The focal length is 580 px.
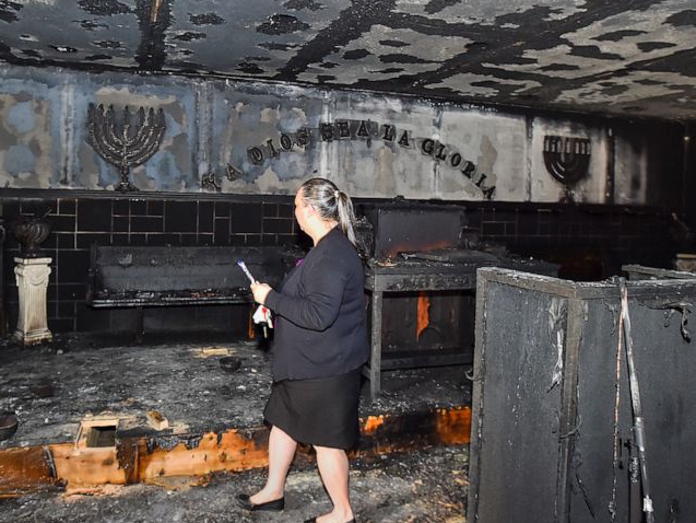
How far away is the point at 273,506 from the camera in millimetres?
3004

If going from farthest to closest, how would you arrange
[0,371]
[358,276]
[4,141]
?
[4,141] > [0,371] > [358,276]

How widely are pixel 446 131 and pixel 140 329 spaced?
4582 mm

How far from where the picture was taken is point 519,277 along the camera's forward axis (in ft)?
7.35

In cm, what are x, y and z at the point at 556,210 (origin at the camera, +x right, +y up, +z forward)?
(297, 72, 851)

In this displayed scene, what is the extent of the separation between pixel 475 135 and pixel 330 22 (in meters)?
3.81

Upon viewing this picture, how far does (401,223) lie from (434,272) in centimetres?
79

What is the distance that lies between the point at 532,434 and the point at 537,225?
6.67 metres

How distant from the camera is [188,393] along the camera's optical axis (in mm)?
4351

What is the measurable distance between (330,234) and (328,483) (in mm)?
1182

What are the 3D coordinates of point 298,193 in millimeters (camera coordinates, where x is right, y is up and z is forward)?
(-233, 318, 2730)

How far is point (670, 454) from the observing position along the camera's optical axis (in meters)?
2.16

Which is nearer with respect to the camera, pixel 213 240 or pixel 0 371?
pixel 0 371

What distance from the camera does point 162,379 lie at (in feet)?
15.4

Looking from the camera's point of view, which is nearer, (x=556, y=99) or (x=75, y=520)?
(x=75, y=520)

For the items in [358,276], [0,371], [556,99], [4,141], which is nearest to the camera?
[358,276]

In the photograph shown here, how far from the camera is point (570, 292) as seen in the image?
6.48 ft

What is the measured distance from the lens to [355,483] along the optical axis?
11.3 feet

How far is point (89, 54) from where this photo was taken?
5.60m

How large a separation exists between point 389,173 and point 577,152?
9.76ft

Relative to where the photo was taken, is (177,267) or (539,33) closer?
(539,33)

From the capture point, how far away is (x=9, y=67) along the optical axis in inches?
235

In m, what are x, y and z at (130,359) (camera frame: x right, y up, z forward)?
(-1.99, -0.90, 5.25)
